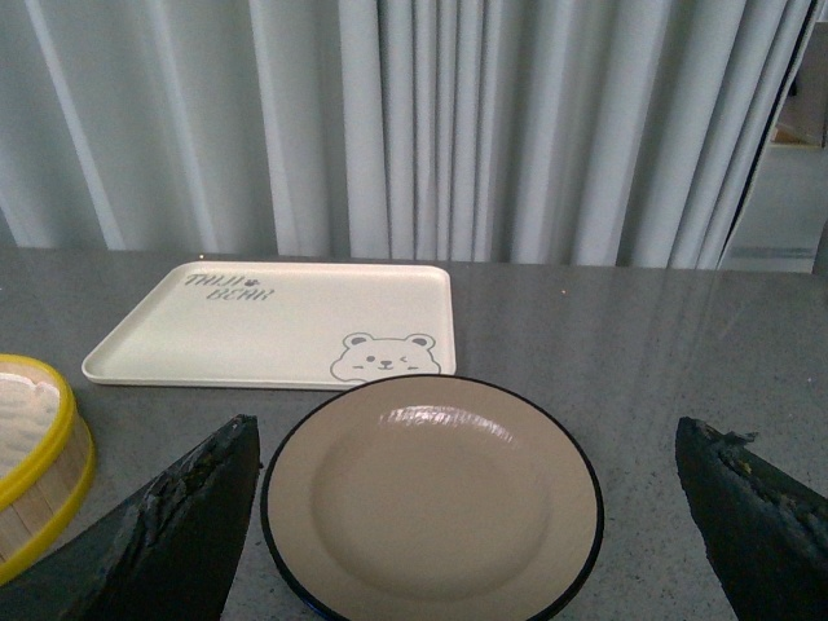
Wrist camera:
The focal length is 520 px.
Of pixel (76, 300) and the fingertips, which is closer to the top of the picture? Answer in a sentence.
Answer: Pixel (76, 300) is closer to the top edge than the fingertips.
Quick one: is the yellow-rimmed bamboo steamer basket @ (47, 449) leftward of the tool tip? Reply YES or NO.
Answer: YES
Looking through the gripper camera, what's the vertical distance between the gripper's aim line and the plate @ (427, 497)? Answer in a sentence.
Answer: The tool-frame vertical offset from the gripper line to the plate @ (427, 497) comes out to 0.228 m down.
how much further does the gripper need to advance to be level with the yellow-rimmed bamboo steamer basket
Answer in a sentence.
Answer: The yellow-rimmed bamboo steamer basket lies ahead of the gripper tips, along the gripper axis, by 0.176 m.
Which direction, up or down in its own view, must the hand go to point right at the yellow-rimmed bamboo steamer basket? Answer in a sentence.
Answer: In the wrist camera frame, the gripper points at the yellow-rimmed bamboo steamer basket by going down.
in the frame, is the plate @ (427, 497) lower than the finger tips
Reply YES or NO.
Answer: YES.
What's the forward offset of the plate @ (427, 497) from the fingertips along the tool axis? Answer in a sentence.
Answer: Projected onto the approach axis, the distance from the fingertips to the plate @ (427, 497) comes to 0.179 m.
